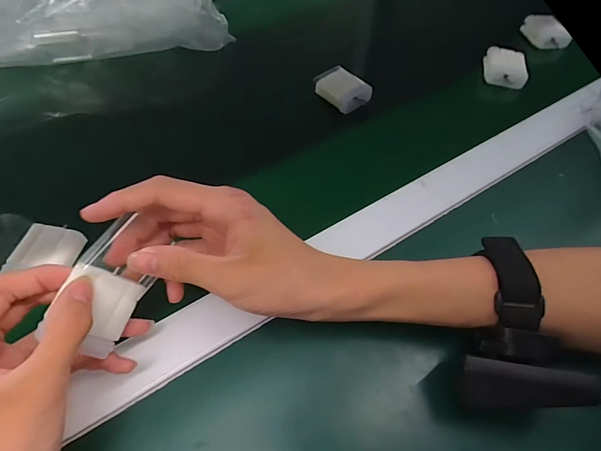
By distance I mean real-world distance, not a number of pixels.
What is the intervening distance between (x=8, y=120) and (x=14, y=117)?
0.033 feet

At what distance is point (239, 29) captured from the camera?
0.674 metres

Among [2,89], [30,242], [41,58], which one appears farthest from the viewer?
[2,89]

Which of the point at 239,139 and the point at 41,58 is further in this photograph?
the point at 239,139

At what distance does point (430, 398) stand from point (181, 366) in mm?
193

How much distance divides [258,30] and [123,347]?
59.5 centimetres

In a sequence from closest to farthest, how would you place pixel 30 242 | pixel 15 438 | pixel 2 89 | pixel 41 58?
pixel 15 438, pixel 30 242, pixel 41 58, pixel 2 89

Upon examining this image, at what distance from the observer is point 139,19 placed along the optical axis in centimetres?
43.8

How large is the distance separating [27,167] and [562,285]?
0.749 metres

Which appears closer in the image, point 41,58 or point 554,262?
point 554,262

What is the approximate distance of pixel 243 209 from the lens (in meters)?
0.217

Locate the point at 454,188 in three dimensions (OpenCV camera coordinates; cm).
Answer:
(13.7, -3.3, 33.4)

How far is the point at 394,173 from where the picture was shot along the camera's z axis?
37.4 cm

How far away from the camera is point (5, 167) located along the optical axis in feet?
1.997

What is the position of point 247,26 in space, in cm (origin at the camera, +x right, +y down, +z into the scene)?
(-9.5, -35.5, 67.1)

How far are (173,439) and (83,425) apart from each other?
21.7 cm

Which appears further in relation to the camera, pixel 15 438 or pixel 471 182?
pixel 471 182

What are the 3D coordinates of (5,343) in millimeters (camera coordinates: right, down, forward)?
(-172, 69, 219)

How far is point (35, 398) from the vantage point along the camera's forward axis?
0.180 meters

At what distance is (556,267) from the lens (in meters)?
0.311

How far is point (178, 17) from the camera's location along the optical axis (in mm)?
439

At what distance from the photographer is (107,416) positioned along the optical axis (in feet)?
0.781

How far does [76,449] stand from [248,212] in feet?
1.191
